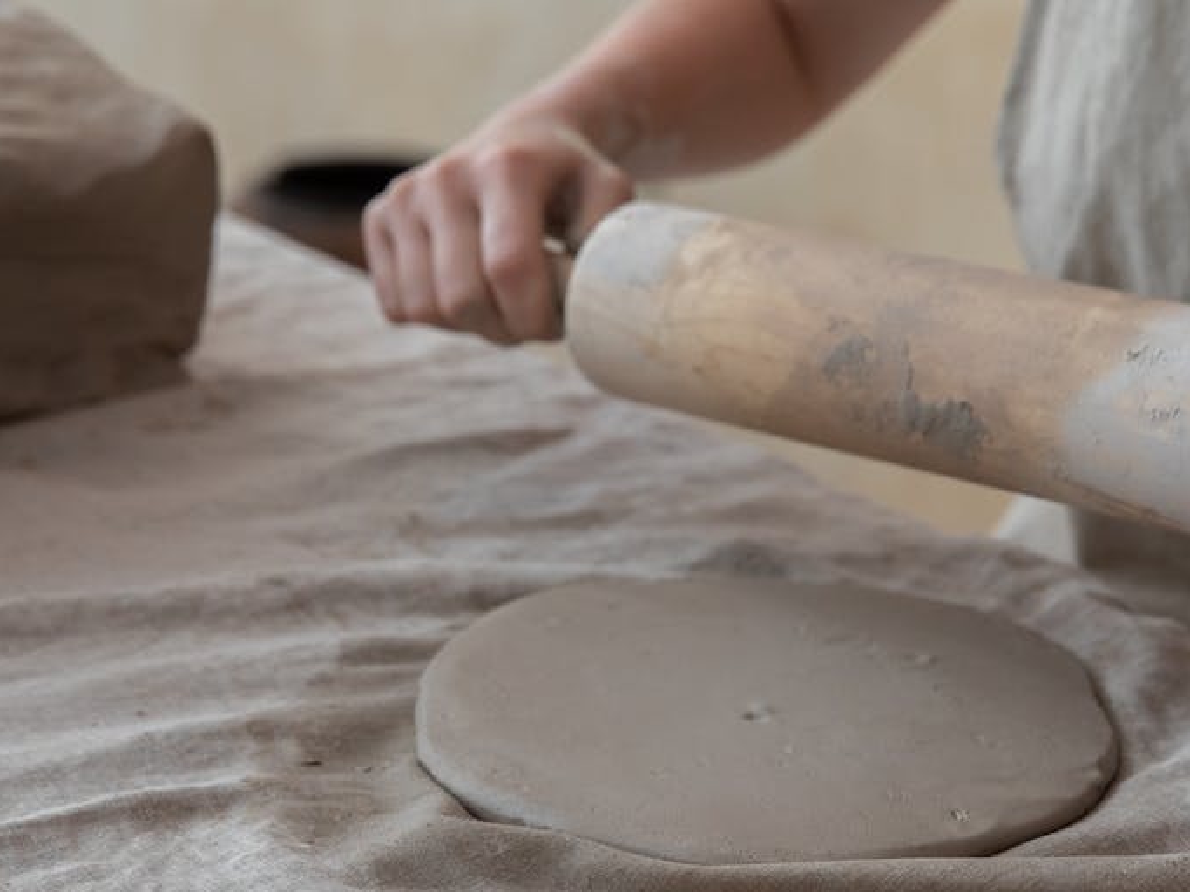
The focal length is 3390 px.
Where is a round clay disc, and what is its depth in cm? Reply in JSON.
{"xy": [760, 722], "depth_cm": 107.3}
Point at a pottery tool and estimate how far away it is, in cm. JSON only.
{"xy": [976, 373], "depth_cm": 107.4}
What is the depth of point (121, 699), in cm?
108.0
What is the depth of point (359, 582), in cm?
116.7
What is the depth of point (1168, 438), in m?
1.027
